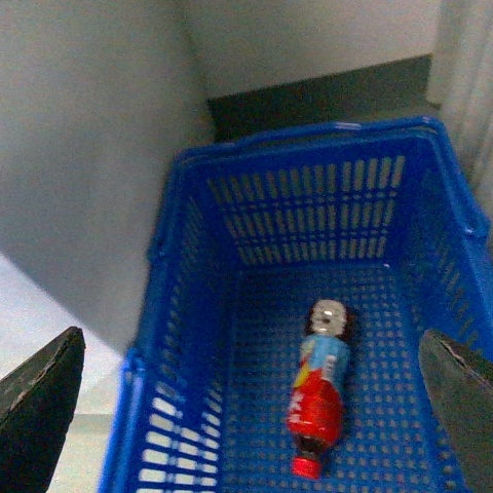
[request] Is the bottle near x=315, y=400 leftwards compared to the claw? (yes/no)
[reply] No
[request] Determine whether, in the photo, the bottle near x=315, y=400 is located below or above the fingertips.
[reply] Below
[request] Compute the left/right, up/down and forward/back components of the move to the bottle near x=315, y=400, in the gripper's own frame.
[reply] 4.5 inches to the right, 13.4 inches down, 10.5 inches forward
